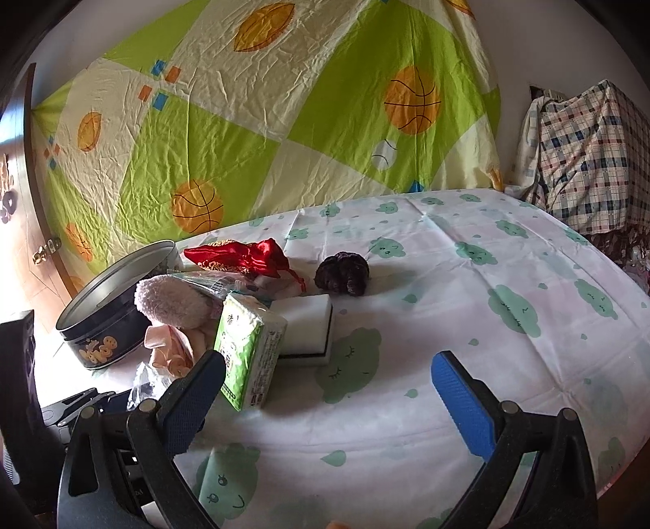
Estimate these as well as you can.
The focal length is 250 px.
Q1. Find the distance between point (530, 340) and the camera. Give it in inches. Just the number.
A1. 5.6

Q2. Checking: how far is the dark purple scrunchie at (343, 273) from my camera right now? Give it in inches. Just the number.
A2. 9.2

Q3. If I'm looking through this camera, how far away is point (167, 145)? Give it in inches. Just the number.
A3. 16.9

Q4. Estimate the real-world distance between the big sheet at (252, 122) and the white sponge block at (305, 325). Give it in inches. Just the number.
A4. 18.1

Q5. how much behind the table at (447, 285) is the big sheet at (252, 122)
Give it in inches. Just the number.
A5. 8.0

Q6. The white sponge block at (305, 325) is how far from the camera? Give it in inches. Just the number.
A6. 7.1

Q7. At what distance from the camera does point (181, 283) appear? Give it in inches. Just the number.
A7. 7.8

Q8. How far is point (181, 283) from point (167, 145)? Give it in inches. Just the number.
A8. 18.2

